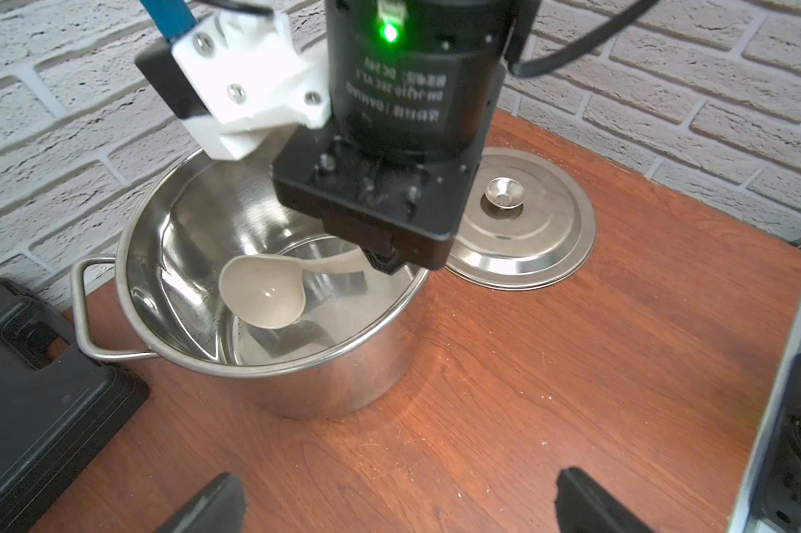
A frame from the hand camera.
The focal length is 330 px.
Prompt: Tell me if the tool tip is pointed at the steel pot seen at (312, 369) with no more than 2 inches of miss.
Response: No.

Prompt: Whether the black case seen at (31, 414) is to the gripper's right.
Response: No.

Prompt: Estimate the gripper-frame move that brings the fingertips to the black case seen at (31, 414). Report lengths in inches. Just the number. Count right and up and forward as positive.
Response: [-13.3, -5.5, 6.3]

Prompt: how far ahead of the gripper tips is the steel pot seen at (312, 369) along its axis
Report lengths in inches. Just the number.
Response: 4.4

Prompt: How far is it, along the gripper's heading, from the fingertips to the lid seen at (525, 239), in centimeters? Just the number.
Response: 36.5

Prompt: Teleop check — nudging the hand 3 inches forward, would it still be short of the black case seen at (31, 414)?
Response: Yes.

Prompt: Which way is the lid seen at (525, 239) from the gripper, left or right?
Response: right

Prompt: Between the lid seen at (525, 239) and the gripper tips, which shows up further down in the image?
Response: The gripper tips.

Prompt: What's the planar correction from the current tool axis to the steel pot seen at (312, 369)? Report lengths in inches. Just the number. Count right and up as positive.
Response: [-2.3, -2.1]

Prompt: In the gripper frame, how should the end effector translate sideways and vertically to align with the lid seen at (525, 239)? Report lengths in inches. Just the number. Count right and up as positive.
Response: [6.5, -2.0]

